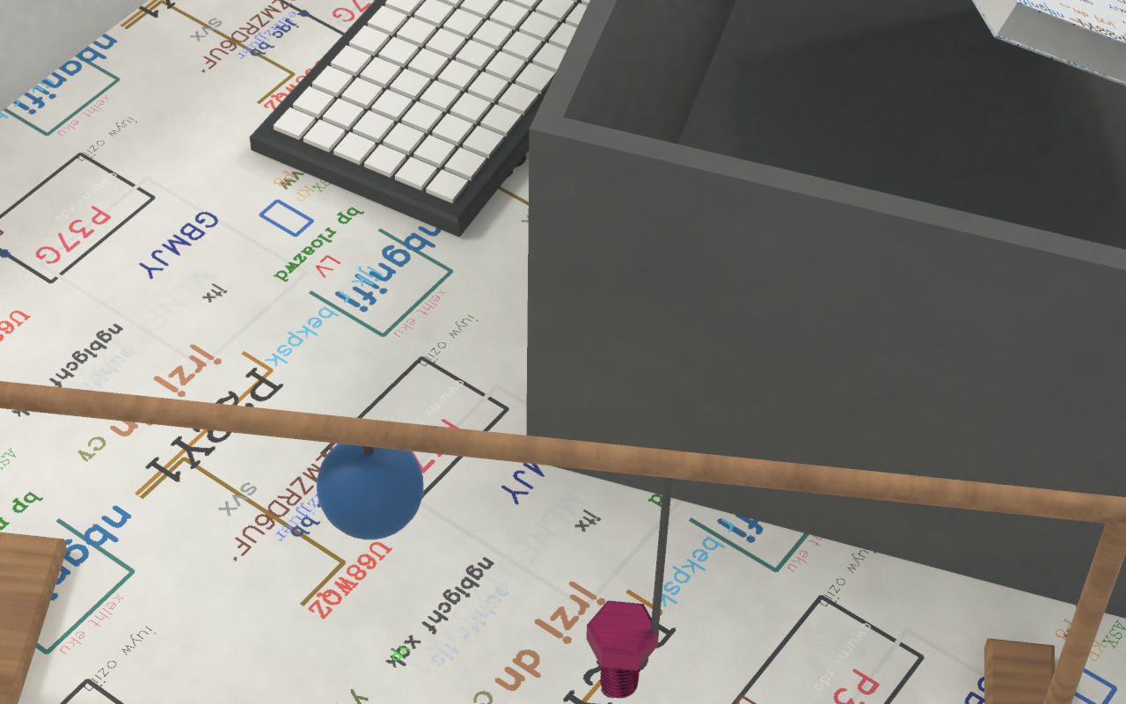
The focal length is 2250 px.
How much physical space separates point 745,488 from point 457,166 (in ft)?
0.838

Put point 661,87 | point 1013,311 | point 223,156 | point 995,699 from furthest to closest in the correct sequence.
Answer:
point 223,156 → point 661,87 → point 995,699 → point 1013,311

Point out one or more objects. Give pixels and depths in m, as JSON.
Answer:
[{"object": "bolt", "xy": [621, 645], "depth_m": 0.886}]

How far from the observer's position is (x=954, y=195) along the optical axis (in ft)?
3.930

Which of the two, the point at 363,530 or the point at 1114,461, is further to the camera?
the point at 1114,461

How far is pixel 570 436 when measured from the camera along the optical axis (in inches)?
41.67

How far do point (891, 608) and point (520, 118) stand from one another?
0.350 meters

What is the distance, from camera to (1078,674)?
34.39 inches

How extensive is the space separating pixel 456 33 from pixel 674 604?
0.387 metres

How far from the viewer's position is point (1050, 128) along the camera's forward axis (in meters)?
1.232

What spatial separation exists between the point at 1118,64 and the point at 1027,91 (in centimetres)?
18.1

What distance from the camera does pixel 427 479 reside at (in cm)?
107.4

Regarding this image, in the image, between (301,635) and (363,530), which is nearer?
(363,530)

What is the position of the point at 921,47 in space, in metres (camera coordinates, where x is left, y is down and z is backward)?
(-0.203, -0.172, -1.273)

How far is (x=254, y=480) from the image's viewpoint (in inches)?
42.21

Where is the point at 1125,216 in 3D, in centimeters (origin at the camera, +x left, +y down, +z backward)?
(-29.7, -7.2, -119.1)

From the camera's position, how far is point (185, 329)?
1132 millimetres

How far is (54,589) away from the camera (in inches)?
40.44
